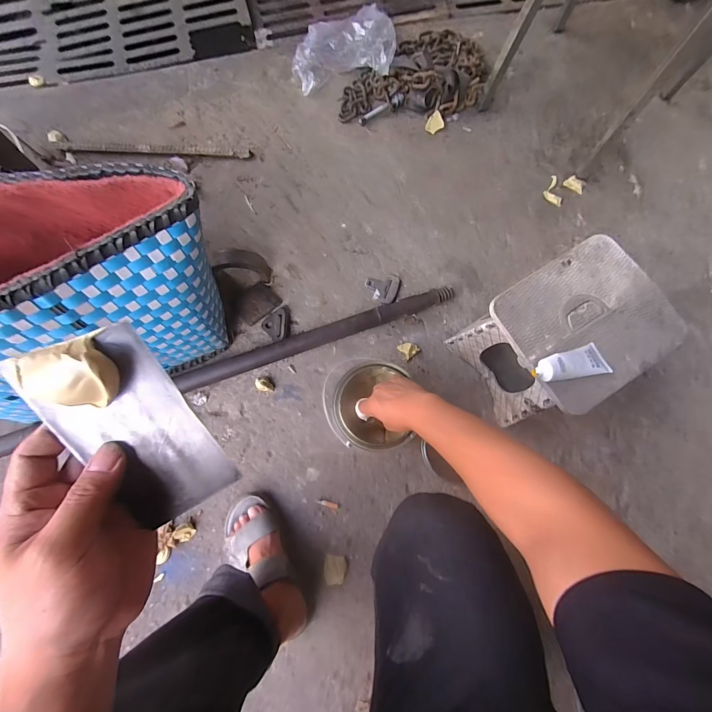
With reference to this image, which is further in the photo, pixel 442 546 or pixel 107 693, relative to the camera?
pixel 442 546

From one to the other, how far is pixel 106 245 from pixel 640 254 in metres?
1.16

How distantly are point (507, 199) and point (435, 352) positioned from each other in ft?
1.51

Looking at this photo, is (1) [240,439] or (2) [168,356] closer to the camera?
(2) [168,356]

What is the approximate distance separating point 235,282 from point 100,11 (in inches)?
41.20

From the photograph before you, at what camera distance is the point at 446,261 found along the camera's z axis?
32.49 inches

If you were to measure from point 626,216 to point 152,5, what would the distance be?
61.00 inches

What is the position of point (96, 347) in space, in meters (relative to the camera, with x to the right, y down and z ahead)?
(-0.157, -0.005, 0.202)

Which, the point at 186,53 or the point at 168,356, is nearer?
the point at 168,356

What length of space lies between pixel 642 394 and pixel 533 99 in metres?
0.87

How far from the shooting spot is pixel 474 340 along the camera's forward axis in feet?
2.20

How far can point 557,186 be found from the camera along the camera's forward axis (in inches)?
34.81

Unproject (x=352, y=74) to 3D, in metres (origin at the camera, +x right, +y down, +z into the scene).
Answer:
(-0.010, -0.797, 0.944)

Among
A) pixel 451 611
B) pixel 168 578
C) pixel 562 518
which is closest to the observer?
pixel 562 518

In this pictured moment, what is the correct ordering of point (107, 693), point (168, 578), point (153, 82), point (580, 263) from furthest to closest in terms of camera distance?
point (153, 82) > point (168, 578) > point (580, 263) > point (107, 693)

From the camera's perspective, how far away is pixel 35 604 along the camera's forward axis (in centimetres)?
16.6

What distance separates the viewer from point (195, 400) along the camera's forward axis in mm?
732

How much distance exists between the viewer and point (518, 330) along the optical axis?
1.797ft

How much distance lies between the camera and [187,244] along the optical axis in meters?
0.48

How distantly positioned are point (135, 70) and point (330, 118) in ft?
1.97

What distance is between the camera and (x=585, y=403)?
519 mm

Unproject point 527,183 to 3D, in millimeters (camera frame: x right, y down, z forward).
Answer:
(450, -453, 876)

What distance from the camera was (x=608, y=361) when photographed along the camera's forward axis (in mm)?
537
